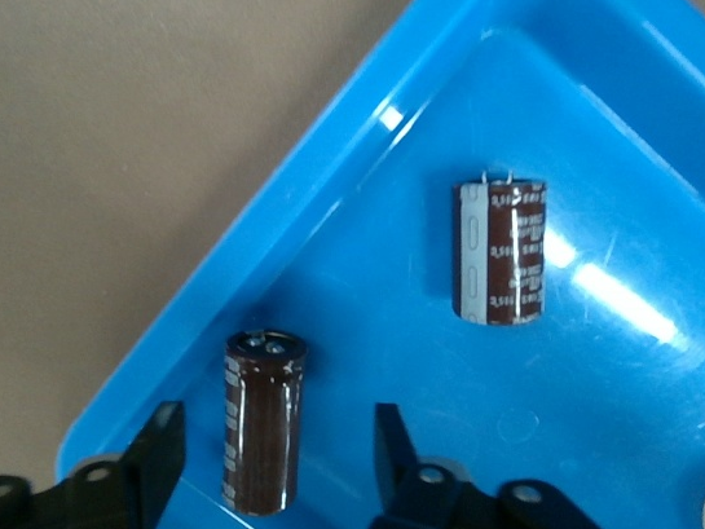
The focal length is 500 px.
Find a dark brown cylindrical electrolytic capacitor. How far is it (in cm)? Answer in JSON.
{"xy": [263, 361], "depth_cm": 17.0}
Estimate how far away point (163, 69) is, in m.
0.179
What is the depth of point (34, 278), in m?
0.197
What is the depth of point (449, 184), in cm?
18.1
